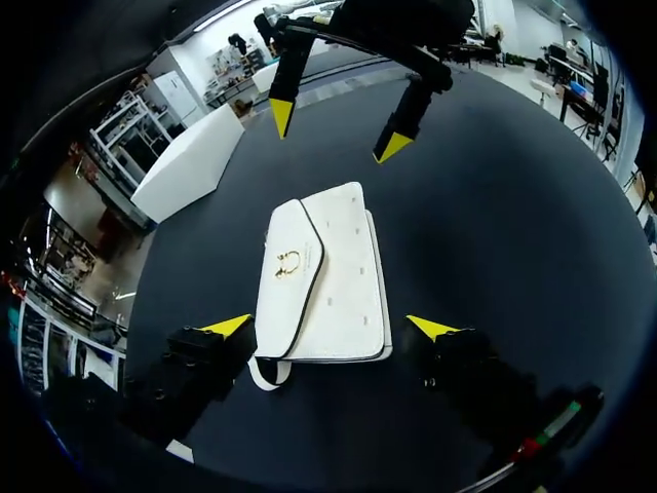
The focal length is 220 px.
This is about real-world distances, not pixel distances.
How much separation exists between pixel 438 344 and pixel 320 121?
613mm

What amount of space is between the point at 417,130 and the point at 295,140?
42.9 cm

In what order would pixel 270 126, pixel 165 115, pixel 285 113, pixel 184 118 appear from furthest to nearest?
pixel 184 118 > pixel 165 115 > pixel 270 126 > pixel 285 113

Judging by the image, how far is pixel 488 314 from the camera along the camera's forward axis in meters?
0.184

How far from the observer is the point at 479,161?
29.5 centimetres

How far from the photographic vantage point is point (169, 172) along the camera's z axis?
1.455ft

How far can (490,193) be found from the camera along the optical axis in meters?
0.258

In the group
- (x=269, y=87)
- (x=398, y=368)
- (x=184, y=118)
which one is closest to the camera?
(x=398, y=368)

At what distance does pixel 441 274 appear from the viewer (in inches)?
9.00

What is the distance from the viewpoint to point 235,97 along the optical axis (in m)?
4.433

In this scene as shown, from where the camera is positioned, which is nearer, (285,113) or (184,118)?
(285,113)

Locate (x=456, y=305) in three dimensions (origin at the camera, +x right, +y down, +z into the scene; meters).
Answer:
(0.141, 0.067, 0.204)

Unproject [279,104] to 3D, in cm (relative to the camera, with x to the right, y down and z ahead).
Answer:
(-4.0, -11.6, 14.9)

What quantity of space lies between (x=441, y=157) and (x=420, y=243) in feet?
0.616

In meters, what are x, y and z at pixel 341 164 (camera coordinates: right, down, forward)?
(0.025, -0.153, 0.395)

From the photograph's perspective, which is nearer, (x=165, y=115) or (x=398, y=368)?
(x=398, y=368)

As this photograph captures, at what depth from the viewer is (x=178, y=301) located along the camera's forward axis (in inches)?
13.61

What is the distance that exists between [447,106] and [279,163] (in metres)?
0.461

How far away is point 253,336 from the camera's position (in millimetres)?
105

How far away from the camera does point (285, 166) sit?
0.457m

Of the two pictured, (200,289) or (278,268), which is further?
(200,289)

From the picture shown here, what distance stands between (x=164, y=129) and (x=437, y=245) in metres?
4.330

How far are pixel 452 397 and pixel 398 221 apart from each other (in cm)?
25.3
